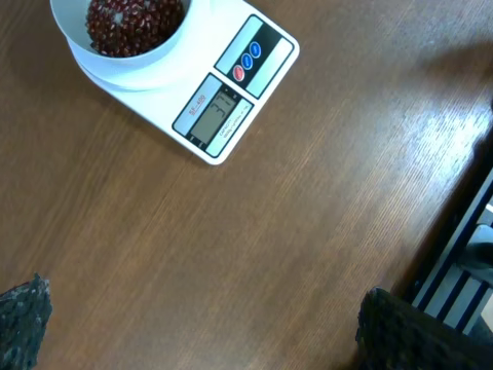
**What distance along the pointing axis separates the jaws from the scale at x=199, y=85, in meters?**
0.270

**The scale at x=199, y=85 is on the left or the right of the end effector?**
left

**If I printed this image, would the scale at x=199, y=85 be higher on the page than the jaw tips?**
yes

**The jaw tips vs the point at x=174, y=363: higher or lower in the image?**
higher

